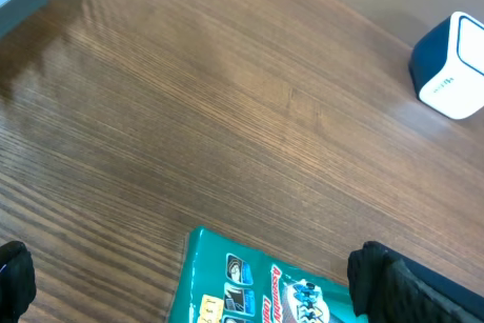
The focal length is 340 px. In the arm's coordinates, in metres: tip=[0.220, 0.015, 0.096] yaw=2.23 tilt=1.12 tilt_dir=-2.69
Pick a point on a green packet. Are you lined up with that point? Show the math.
Green packet: at (243, 289)
Spot straight below the gripper: (109, 314)
Gap right in the picture: about 0.070 m
Gap up in the picture: about 0.015 m
Picture right, in the arm's axes = (cos(yaw), sin(yaw)) = (cos(2.23), sin(2.23)) = (-0.612, 0.790)
Picture up, in the arm's axes = (-sin(yaw), cos(yaw)) = (-0.790, -0.612)
Move = gap right * picture right + gap up * picture up = 0.070 * (-0.612, 0.790) + 0.015 * (-0.790, -0.612) = (-0.055, 0.046) m
Goal = tip + move = (0.220, 0.015) + (-0.055, 0.046) = (0.165, 0.061) m
Length of the move = sqrt((-0.055)^2 + 0.046^2) = 0.072 m
Lined up (within 0.02 m)? 0.072 >= 0.02, so no
